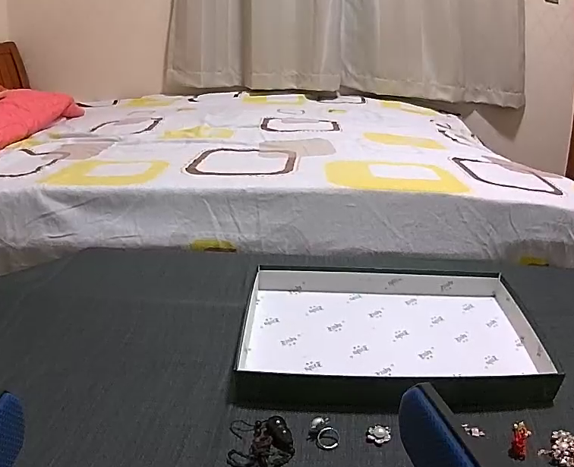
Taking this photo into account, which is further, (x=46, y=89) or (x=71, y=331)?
(x=46, y=89)

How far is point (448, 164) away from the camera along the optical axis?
37.81 inches

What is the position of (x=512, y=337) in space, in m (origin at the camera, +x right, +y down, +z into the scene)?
(0.272, 0.117, 0.499)

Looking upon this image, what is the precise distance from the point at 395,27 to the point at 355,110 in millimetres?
522

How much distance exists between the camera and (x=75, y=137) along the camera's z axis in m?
1.253

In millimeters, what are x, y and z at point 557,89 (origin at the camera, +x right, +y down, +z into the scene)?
(1392, -728, 1990)

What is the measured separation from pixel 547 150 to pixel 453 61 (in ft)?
2.347

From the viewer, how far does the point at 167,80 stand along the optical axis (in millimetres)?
2073

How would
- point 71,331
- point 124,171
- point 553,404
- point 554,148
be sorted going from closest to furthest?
1. point 553,404
2. point 71,331
3. point 124,171
4. point 554,148

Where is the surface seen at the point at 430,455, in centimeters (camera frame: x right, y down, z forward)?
(3.4, 4.9, 9.4)

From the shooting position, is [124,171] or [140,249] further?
[124,171]

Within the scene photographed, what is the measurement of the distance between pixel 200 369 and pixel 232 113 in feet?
4.188

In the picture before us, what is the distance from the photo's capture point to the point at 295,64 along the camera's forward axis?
6.430 ft

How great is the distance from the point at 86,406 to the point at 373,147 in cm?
86.9

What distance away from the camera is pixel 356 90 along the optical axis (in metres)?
2.022

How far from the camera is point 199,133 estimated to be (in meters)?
1.256

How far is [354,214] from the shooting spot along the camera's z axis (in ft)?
2.479

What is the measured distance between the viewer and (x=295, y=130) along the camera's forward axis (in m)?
1.286

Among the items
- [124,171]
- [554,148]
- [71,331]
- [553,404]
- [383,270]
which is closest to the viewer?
[553,404]

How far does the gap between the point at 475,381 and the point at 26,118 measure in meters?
1.534

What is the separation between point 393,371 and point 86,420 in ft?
0.977

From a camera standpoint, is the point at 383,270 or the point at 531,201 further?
the point at 531,201

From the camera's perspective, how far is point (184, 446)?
347mm
